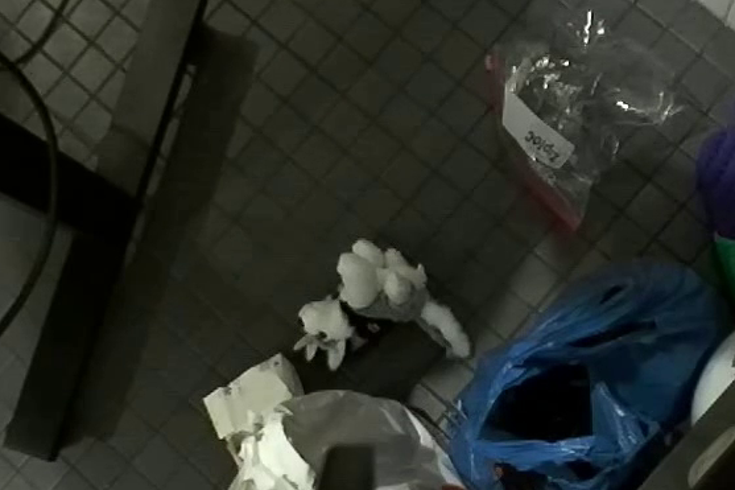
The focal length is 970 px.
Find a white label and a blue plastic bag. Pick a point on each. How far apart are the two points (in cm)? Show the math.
White label: pixel (536, 136), depth ≈ 109.9 cm
Blue plastic bag: pixel (577, 390), depth ≈ 98.6 cm
Difference across the image ≈ 28.8 cm
Depth difference = 109.9 − 98.6 = 11.3 cm
Total distance = √(difference across the image² + depth difference²) = √(28.8² + 11.3²) = 30.9 cm
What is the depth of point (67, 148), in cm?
124.1
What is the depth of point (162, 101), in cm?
115.9
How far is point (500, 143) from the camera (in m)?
1.18
